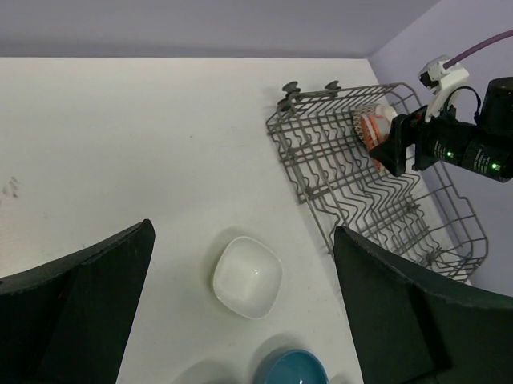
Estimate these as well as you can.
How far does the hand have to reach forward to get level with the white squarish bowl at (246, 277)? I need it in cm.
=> Around 12.3 cm forward.
